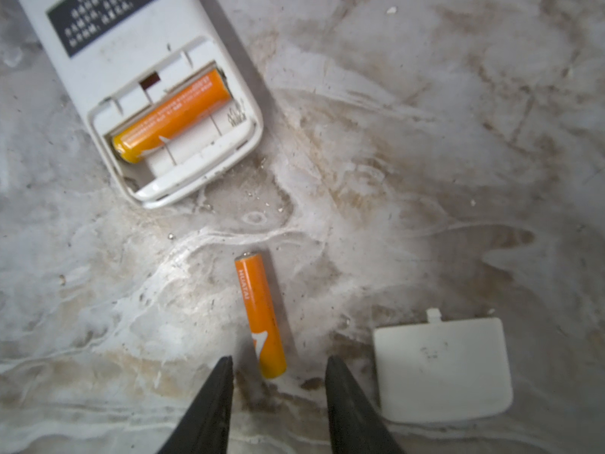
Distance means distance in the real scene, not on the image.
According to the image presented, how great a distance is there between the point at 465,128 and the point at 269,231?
84 millimetres

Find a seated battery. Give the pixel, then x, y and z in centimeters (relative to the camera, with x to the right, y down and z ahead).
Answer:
[171,114], at (-4.4, -3.5, 8.1)

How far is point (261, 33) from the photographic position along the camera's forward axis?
3.86 inches

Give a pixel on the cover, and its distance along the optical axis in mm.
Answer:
(441,369), 101 mm

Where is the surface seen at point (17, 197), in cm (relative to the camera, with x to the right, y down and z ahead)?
(-11.6, -1.1, 9.3)

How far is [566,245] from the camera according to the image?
108mm

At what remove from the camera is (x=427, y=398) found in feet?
0.328

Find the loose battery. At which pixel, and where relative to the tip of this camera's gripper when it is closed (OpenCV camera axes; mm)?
[260,314], offset (-6, -20, -3)

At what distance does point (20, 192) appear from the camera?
0.306 ft

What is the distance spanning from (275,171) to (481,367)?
4.07 inches

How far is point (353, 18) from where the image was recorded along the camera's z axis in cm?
10.0

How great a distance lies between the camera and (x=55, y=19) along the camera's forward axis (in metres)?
0.076

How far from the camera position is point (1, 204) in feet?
0.305

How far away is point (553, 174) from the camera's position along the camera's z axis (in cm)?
10.7

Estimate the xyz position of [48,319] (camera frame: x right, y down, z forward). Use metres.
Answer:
(-0.104, 0.035, 0.095)

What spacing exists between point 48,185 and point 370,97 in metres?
0.133

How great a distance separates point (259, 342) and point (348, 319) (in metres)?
0.036
